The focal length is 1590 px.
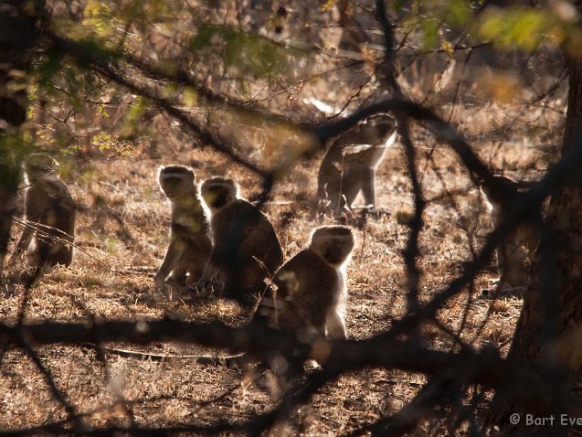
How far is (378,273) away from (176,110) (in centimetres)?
1147

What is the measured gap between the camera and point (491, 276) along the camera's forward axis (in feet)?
57.2

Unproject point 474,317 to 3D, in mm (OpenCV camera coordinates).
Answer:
(1734, 936, 15010)

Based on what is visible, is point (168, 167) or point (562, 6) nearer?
point (562, 6)

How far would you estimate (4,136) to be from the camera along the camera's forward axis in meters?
6.52

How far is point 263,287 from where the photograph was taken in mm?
15757

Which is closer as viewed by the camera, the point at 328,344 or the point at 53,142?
the point at 328,344

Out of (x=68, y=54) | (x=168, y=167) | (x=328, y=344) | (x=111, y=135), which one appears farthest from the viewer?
(x=168, y=167)

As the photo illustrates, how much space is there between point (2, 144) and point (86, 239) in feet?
38.0

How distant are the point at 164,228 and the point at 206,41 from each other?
12338mm

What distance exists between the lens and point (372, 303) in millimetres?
15973

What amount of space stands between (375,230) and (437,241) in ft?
10.8

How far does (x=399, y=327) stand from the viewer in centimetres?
372

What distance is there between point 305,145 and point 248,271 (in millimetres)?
11107

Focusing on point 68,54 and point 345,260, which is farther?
point 345,260

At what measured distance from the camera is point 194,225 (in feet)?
39.4

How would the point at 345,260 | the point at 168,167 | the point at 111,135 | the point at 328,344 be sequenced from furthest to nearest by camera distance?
the point at 168,167
the point at 345,260
the point at 111,135
the point at 328,344

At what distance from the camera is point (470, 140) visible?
294 inches

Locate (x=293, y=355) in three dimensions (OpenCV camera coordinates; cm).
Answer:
(1, 36, 413)

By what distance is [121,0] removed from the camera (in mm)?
7515

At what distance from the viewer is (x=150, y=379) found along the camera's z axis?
11.0m

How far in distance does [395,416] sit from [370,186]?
21704 millimetres

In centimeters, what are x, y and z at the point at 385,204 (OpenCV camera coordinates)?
(156, -23, 2635)
